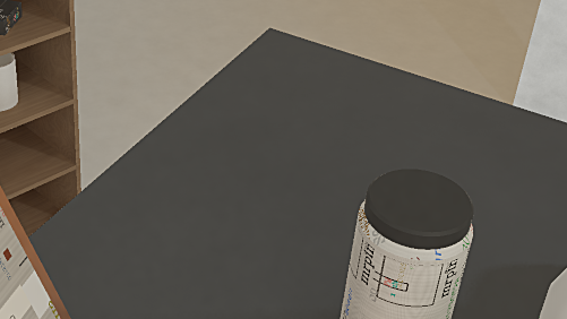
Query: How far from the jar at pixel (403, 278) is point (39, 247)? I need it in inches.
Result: That's roughly 12.8 inches.
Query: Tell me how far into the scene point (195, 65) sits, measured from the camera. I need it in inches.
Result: That's 113.7 inches.
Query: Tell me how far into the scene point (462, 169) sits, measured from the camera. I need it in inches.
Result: Somewhere near 38.5 inches.
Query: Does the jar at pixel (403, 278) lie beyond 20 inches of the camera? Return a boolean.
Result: true
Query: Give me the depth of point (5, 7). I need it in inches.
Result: It's 68.8 inches away.
